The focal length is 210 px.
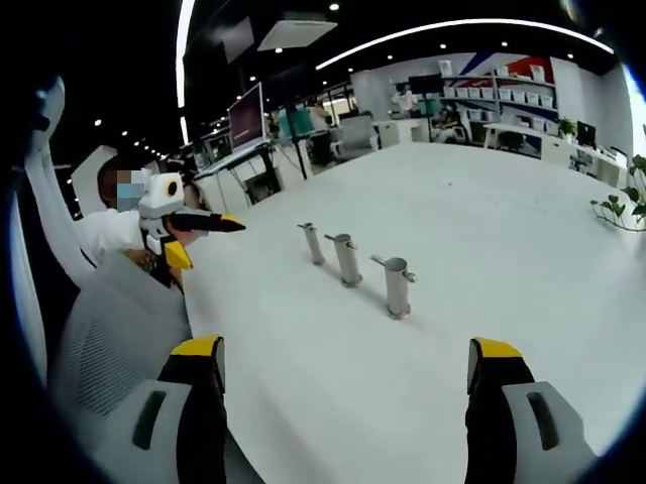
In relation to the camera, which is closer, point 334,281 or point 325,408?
point 325,408

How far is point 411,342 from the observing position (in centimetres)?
17.6

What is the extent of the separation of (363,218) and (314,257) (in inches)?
5.64

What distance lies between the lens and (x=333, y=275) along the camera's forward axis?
282 mm

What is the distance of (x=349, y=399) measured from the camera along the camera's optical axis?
0.472ft

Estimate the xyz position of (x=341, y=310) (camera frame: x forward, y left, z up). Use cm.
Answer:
(22.9, -0.7, -6.8)

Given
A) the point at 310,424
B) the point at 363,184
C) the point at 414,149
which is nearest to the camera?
the point at 310,424

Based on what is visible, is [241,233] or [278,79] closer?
[241,233]

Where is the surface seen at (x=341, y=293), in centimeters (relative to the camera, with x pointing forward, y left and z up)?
(25.0, -0.8, -5.5)

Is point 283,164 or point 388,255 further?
point 283,164

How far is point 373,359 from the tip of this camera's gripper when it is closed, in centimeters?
6.7

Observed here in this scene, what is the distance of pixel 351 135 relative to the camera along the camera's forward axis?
2.725m

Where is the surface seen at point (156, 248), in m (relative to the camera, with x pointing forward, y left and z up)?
(0.185, 0.205, -0.001)

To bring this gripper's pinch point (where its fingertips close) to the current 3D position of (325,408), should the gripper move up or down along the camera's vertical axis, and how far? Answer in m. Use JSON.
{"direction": "down", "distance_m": 0.071}

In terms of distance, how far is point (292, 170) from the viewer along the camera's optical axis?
211.6cm

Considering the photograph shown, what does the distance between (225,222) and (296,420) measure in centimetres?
26.9

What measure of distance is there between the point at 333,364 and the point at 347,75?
20.947 feet

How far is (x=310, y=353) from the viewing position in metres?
0.191

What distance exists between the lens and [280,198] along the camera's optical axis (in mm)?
631

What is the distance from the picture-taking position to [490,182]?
0.426 metres

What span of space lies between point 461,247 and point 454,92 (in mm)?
5644

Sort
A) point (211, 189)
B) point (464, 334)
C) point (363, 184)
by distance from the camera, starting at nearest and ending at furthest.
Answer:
1. point (464, 334)
2. point (363, 184)
3. point (211, 189)

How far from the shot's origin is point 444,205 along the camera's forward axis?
37.2cm

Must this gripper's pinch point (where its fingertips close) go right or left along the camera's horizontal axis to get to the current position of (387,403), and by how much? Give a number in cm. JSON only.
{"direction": "right", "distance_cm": 3.7}

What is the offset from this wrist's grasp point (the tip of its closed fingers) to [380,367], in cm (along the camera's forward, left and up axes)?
(3.8, -3.5, -4.2)

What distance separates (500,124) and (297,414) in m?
3.868

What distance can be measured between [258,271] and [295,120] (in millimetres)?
1751
